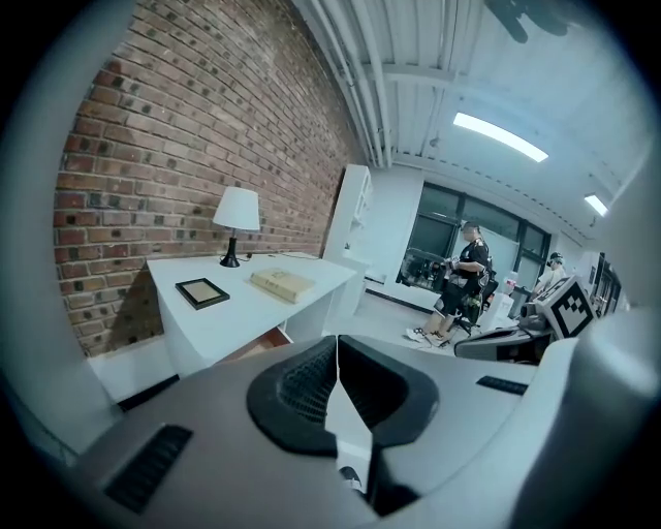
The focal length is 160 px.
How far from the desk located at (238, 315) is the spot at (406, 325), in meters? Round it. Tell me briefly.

roughly 2.3 metres

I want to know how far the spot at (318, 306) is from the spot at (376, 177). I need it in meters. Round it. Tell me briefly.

They're about 2.8 metres apart.

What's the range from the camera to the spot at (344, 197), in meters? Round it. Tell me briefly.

Depth: 1.8 metres.

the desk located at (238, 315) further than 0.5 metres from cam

nope

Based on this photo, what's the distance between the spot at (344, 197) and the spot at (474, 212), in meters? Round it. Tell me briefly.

approx 3.0 metres

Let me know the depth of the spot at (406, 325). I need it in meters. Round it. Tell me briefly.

Maybe 2.1 metres.

